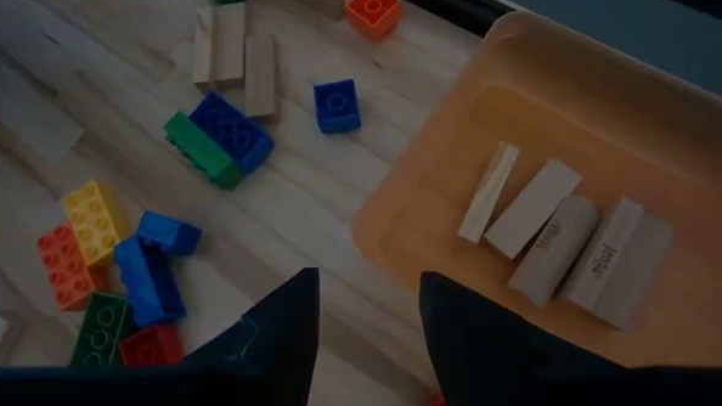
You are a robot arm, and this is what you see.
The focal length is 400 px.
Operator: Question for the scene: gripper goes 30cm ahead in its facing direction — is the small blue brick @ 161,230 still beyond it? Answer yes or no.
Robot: no
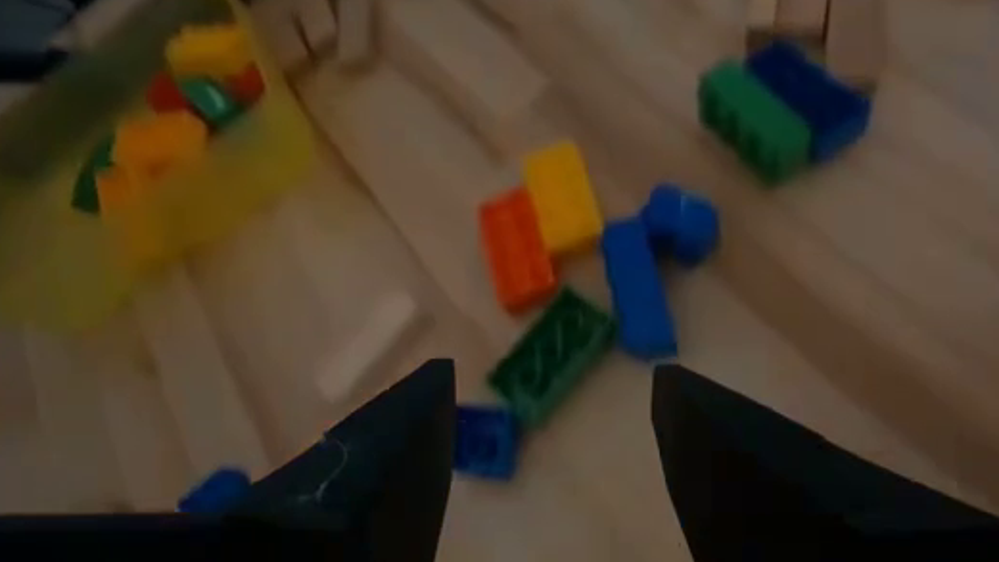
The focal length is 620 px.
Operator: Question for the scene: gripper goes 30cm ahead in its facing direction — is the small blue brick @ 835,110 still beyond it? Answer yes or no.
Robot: no
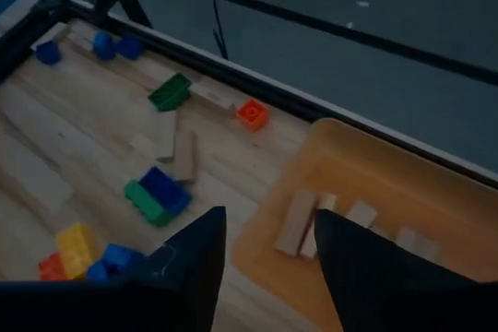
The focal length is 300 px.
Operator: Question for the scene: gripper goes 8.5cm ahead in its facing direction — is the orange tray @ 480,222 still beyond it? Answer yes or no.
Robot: yes
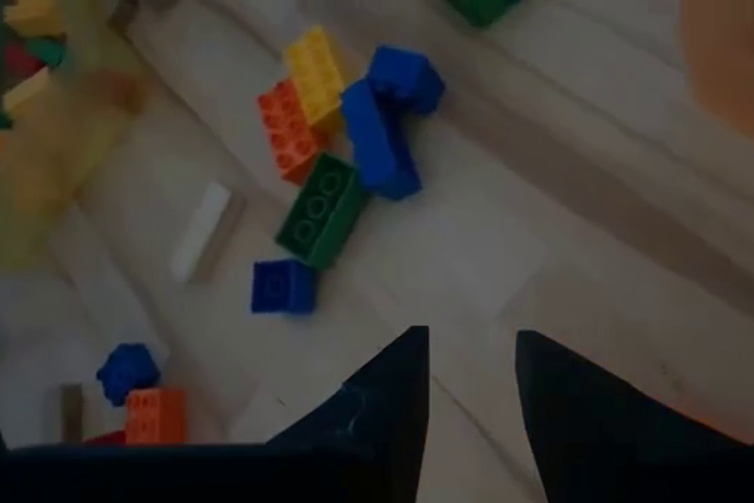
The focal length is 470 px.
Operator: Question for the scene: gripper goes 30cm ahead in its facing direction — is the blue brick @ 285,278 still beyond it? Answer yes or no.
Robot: no
